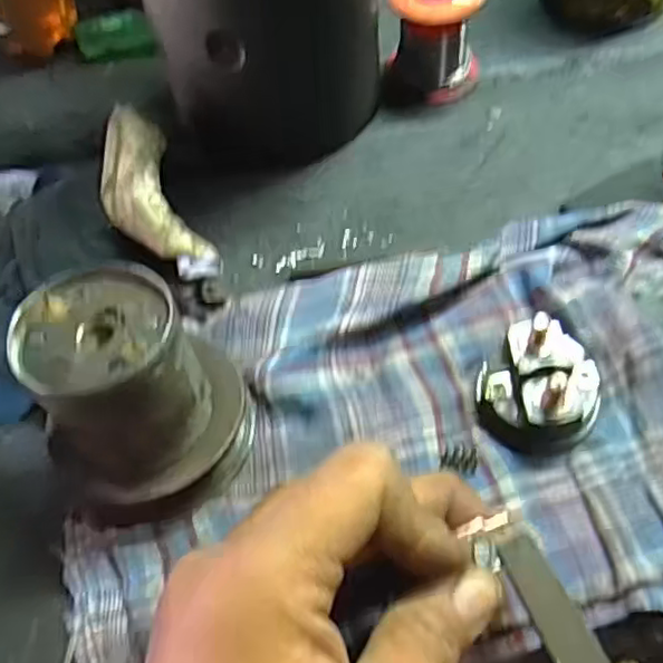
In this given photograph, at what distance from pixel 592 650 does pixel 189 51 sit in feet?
0.944

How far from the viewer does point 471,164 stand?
363mm

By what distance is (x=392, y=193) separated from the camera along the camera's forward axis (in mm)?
357

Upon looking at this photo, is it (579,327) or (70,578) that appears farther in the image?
(579,327)

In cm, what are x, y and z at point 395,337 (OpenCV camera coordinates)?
(2.8, 0.3, 30.4)

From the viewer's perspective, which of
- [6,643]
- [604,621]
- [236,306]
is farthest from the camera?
[236,306]

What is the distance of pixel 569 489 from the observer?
25.2 centimetres

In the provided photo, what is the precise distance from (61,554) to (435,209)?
8.74 inches

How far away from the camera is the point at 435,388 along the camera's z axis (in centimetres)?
28.1

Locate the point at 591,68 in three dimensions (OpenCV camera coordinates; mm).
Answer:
(153, -155, 400)

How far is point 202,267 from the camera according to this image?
12.34 inches

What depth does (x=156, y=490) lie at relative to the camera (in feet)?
0.846

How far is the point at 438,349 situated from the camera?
29.3cm

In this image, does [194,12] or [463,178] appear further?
[463,178]

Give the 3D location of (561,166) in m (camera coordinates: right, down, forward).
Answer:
(0.120, -0.085, 0.355)

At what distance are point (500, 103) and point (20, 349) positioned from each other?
0.914ft

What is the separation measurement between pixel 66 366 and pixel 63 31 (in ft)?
0.962

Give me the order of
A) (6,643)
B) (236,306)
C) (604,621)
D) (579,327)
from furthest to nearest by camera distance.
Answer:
(236,306) > (579,327) > (6,643) > (604,621)

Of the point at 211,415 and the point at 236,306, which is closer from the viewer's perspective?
the point at 211,415

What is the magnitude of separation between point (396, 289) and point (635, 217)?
0.119 metres

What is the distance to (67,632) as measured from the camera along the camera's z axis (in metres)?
0.245

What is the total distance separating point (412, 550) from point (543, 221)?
17.9 cm

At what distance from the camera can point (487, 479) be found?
259mm
